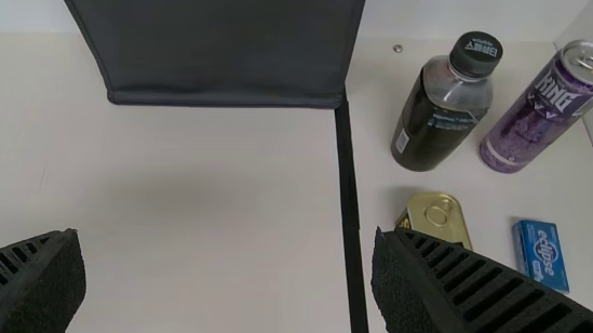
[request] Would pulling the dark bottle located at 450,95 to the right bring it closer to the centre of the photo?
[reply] no
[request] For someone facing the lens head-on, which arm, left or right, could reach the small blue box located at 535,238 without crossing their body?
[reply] left
